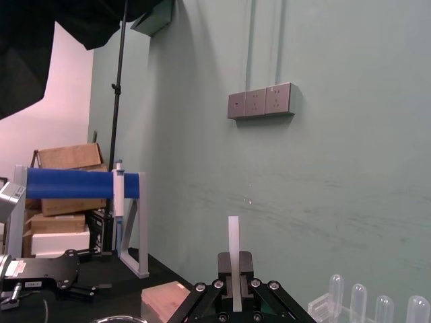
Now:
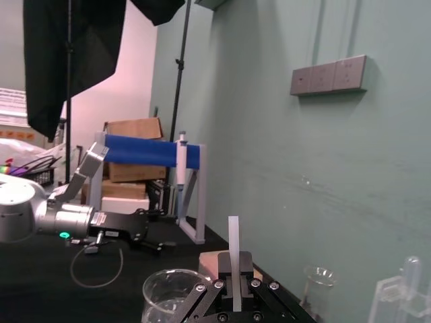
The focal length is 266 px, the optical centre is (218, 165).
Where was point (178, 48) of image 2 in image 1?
[114, 73]
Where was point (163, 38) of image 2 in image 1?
[100, 62]
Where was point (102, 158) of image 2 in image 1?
[16, 199]
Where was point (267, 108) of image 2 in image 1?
[207, 131]
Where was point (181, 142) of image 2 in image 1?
[118, 172]
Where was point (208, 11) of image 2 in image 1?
[145, 37]
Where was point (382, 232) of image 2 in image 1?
[318, 245]
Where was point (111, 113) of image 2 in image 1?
[42, 140]
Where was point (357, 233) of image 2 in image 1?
[298, 247]
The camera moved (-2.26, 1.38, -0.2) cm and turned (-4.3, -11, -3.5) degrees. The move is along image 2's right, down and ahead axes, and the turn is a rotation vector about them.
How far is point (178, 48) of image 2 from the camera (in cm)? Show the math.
Match in image 1: (114, 73)
Lens distortion: small
With the camera's turn undone = (114, 73) rotated by (4.3, 11, 3.5) degrees = (173, 51)
Disparity in x = 173 - 178 = -5 px, too small to triangulate
Estimated depth: about 203.9 cm
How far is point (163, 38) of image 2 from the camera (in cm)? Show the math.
Match in image 1: (100, 62)
Lens distortion: small
With the camera's turn undone = (100, 62) rotated by (4.3, 11, 3.5) degrees = (161, 40)
Disparity in x = 161 - 163 = -2 px, too small to triangulate
Estimated depth: about 234.0 cm
